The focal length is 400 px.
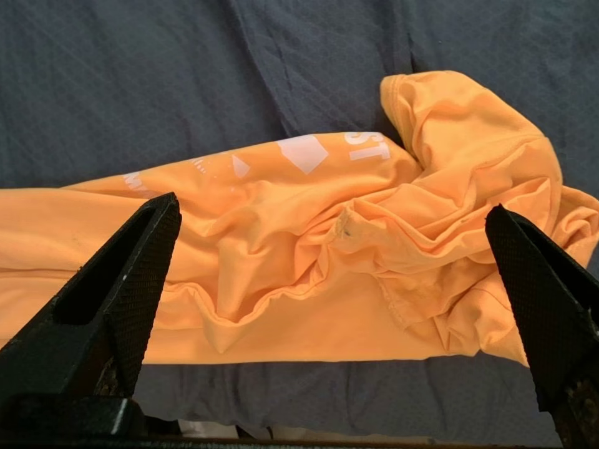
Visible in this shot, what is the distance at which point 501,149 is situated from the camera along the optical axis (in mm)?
244

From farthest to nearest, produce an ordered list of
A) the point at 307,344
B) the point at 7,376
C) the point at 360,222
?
the point at 307,344
the point at 360,222
the point at 7,376

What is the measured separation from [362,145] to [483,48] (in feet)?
0.389

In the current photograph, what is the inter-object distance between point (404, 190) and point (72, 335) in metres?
0.205

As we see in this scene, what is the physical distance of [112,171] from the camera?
11.67 inches

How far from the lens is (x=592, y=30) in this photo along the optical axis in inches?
11.42

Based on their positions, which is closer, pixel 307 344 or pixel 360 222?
pixel 360 222

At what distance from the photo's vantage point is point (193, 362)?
296 millimetres

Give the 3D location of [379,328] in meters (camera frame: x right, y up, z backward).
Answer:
(0.057, -0.075, -0.287)

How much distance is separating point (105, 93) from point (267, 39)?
12.5 cm

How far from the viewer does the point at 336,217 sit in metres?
0.259

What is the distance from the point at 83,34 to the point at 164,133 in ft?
0.309

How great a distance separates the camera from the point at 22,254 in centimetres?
27.8

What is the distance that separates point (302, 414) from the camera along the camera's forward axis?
30.6 centimetres

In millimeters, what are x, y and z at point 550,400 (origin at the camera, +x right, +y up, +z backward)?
(53, -37, -84)

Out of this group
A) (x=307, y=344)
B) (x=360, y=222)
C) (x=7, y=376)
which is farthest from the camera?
(x=307, y=344)

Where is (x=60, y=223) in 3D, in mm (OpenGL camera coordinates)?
(-169, 1, -283)

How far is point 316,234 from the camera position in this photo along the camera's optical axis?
10.21 inches

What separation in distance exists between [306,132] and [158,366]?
20.8 centimetres

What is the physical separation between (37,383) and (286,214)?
0.194 metres

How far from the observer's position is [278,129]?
0.290 m

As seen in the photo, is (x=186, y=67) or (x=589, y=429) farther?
(x=186, y=67)

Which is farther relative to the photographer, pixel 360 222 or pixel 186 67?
pixel 186 67
